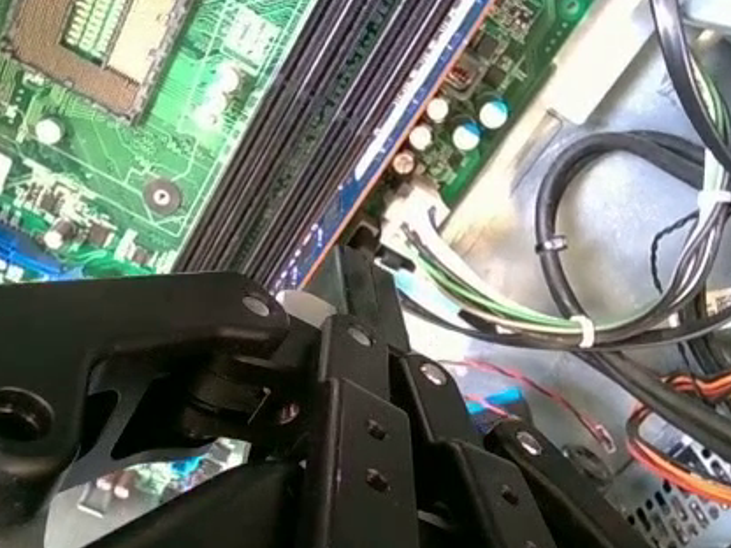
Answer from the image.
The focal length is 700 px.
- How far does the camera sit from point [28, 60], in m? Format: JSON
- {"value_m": 0.198}
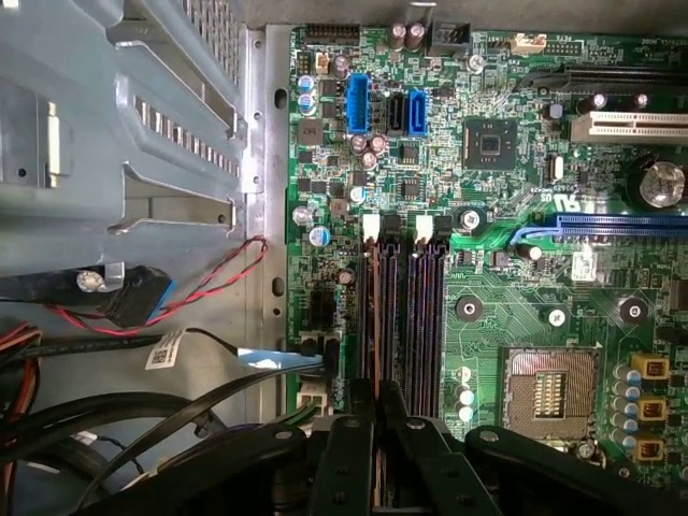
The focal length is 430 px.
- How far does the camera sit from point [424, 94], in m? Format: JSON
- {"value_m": 0.172}
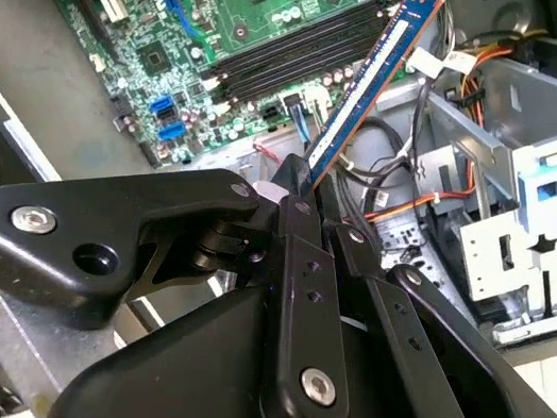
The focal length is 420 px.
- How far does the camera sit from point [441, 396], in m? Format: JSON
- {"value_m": 0.073}
